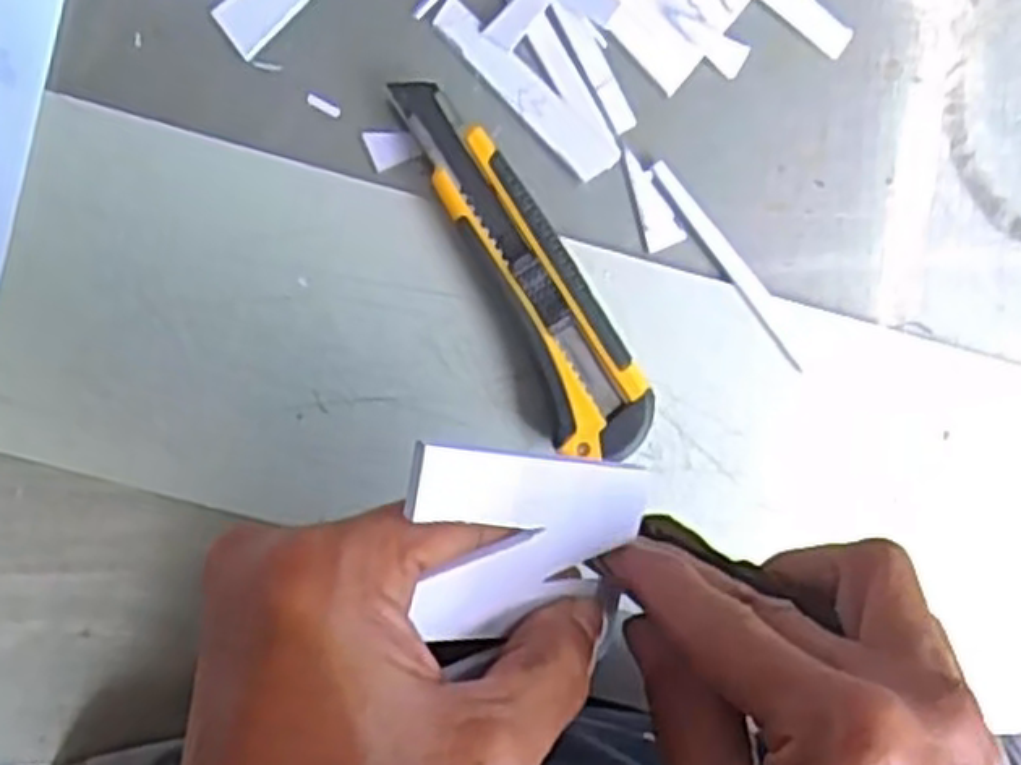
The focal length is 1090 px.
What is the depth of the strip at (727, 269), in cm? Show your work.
Edge pixels: (650, 170), (801, 365)
Actual size parallel to the image plane ~ 10.1 cm
Size in pixels = sqrt((801 - 650)**2 + (365 - 170)**2) = 247 px
Depth = focal length * actual size / size in pixels = 1090 * 10.1 / 247 = 44.6 cm
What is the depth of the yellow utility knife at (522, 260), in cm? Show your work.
Edge pixels: (434, 84), (617, 461)
Actual size parallel to the image plane ~ 16.3 cm
Size in pixels = sqrt((617 - 434)**2 + (461 - 84)**2) = 419 px
Depth = focal length * actual size / size in pixels = 1090 * 16.3 / 419 = 42.4 cm
